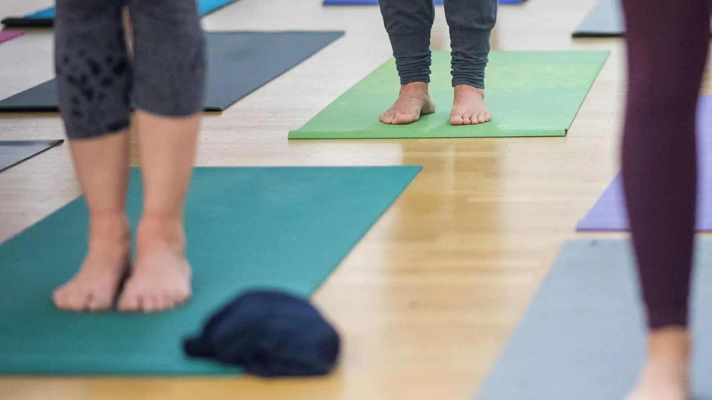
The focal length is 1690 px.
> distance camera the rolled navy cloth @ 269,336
2177 mm
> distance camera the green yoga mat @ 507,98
3757 mm
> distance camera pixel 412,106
3557 mm
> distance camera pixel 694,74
1943 mm
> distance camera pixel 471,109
3526 mm
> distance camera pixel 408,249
2655 mm
